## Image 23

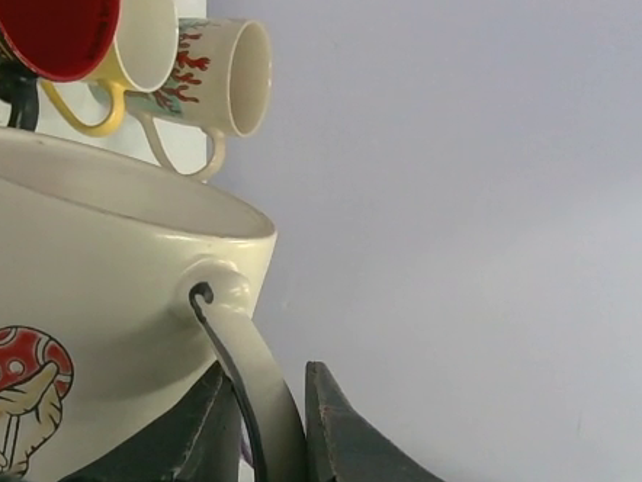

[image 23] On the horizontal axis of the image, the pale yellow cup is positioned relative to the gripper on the left.
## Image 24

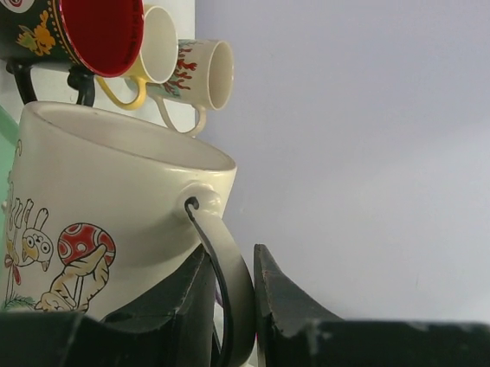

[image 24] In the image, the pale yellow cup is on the left.
